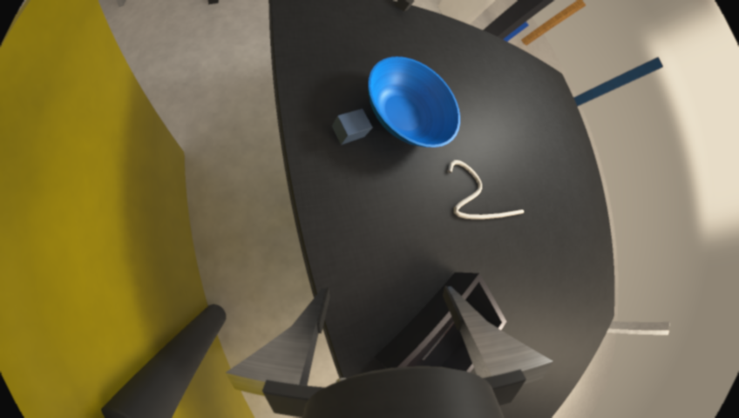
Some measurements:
**Question:** Should the hand be moved left or right to match up with the bowl seen at (413, 103)?
**Answer:** Right.

**Question:** Which way must you shift to be aligned with the block seen at (351, 126): left or right?
**Answer:** Left.

**Question:** Would the gripper have to move left or right to meet the hex key seen at (437, 340)?
**Answer:** Right.

**Question:** left or right for the tray seen at (434, 320)
**Answer:** Right.

**Question:** is pixel (297, 209) on the gripper's right side
Answer yes or no.
**Answer:** No.

**Question:** gripper pushed 2.9 inches where it points... still short of the hex key seen at (437, 340)? Answer yes or no.
**Answer:** Yes.

**Question:** Say which of pixel (346, 347) and pixel (296, 60) is closer to the gripper's fingertips.
**Answer:** Pixel (346, 347).

